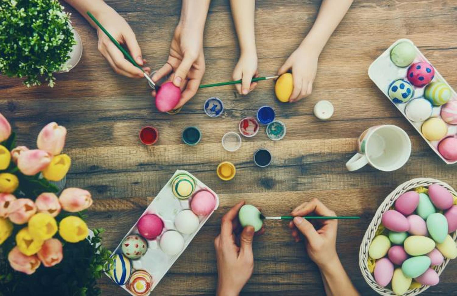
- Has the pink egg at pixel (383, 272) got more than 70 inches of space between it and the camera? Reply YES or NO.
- NO
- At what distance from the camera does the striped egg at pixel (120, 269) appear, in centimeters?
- about 82.5 centimeters
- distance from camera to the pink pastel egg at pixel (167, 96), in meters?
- about 0.827 meters
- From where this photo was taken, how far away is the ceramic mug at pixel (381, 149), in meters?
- about 0.886 meters
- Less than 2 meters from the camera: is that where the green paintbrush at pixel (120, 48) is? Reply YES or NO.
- YES
